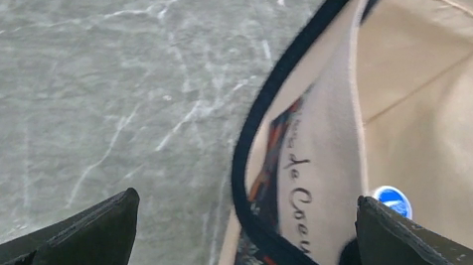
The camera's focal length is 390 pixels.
Input: Does a forward move of 0.1 metres leave the gripper's fingertips short of the bag at <417, 84>?
Output: yep
Input: To line up with the bag at <417, 84>, does the gripper go right or left?
Output: right
